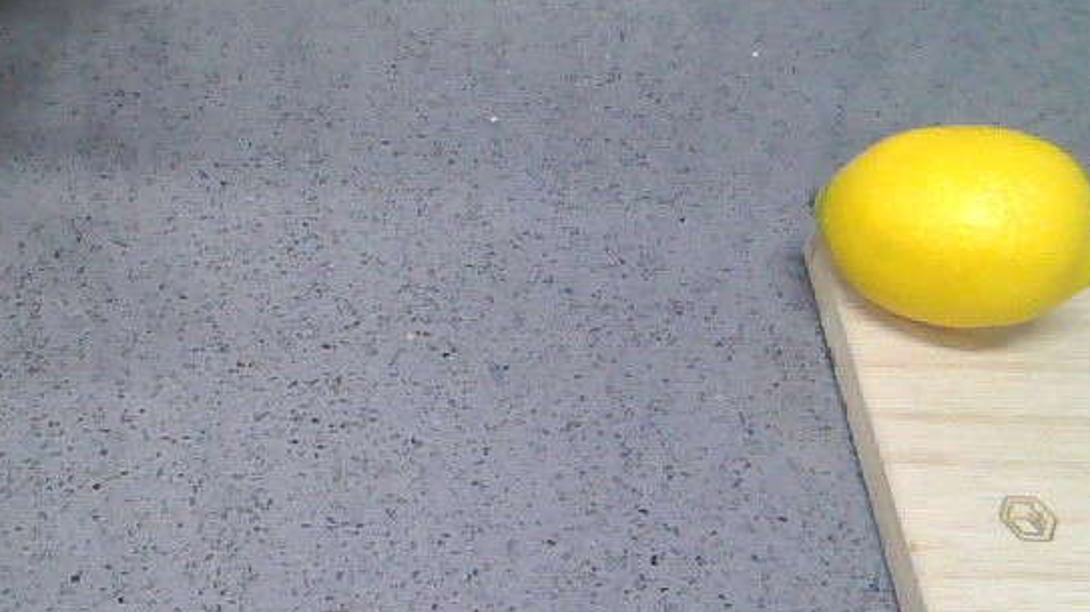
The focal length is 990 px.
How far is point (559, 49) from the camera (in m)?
0.484
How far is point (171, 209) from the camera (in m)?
0.411
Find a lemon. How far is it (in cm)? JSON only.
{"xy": [954, 223], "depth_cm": 31.4}
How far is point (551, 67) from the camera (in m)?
0.476
